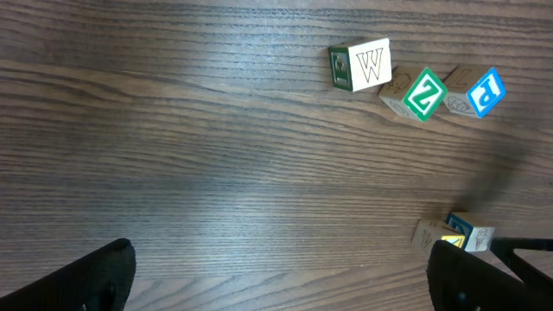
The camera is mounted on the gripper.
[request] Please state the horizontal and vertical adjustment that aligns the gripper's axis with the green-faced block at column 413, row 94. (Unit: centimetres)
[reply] right by 9.9 centimeters and up by 2.3 centimeters
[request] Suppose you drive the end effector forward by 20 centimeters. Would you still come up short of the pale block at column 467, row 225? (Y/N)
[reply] N
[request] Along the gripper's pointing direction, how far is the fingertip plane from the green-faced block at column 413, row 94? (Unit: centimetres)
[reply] 13.1 centimeters
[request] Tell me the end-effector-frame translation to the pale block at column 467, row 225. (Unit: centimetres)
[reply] right by 18.8 centimeters, down by 10.9 centimeters and forward by 14.6 centimeters
